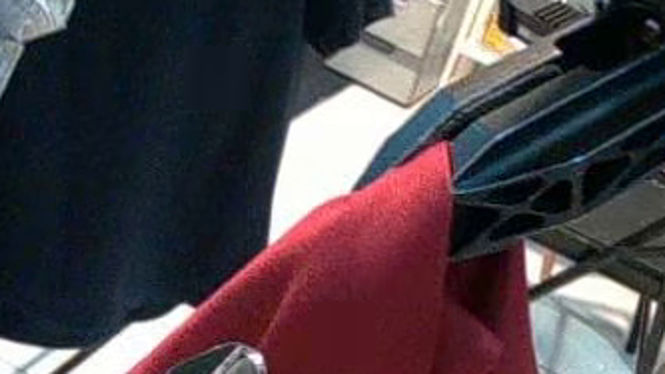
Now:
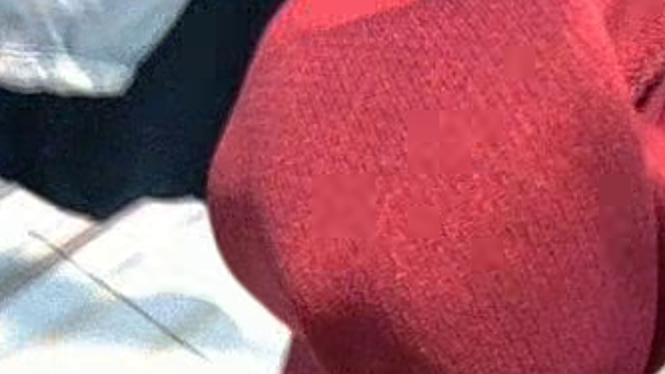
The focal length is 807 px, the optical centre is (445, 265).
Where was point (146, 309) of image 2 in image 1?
out of view
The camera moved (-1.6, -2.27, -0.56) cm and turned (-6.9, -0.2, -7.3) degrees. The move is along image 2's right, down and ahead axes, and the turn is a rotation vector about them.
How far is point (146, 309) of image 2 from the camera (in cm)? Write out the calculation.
In image 1: out of view, so can't triangulate
Depth ~ 106.5 cm
